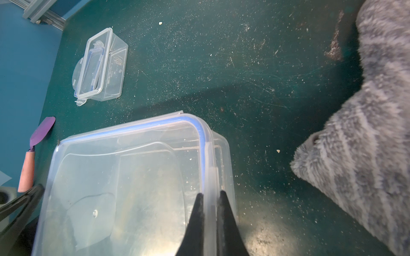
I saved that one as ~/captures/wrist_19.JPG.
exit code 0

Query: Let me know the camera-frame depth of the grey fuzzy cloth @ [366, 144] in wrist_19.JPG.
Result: I'd estimate 94 millimetres.
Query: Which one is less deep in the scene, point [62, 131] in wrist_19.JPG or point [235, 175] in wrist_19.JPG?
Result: I'd say point [235, 175] in wrist_19.JPG.
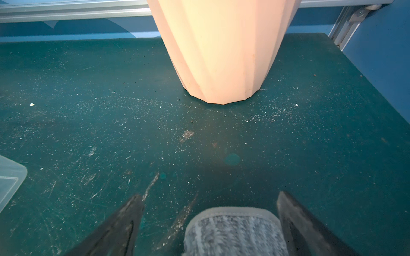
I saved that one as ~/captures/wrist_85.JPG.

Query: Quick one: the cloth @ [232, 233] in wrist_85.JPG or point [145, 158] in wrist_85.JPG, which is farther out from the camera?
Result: Point [145, 158] in wrist_85.JPG, I'd say.
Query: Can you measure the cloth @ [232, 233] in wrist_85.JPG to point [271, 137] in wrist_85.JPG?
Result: About 120 millimetres apart.
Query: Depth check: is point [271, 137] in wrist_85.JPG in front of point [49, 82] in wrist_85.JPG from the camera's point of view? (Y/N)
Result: Y
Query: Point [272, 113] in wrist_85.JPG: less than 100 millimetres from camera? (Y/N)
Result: N
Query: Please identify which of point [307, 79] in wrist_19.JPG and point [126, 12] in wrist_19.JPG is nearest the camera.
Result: Point [307, 79] in wrist_19.JPG sits closer.
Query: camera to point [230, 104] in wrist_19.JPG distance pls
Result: Point [230, 104] in wrist_19.JPG sits about 191 millimetres away.
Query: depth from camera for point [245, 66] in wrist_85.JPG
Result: Looks like 168 millimetres.
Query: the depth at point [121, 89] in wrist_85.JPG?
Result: Point [121, 89] in wrist_85.JPG sits about 270 millimetres away.
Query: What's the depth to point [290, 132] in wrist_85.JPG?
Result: Looks like 195 millimetres.
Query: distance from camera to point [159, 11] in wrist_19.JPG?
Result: I'd estimate 298 millimetres.
